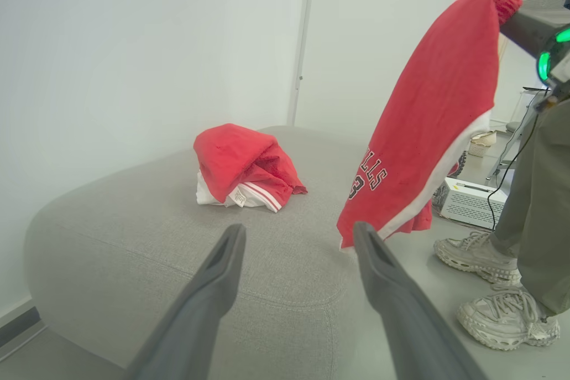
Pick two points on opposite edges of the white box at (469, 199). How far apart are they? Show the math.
Real size ≈ 20.4 cm
Edges: (463, 223), (474, 183)
Size in the image = √((474 - 463)² + (223 - 183)²) = 41 px
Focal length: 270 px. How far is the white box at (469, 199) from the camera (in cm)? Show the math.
Distance from the camera = focal length · real size / size in the image = 270 · 20.4 / 41 = 134.3 cm
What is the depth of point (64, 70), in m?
0.52
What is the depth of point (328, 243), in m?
0.42
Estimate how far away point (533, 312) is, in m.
0.66
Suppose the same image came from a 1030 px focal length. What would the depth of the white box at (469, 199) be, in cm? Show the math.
Distance from the camera = focal length · real size / size in the image = 1030 · 20.4 / 41 = 512.5 cm
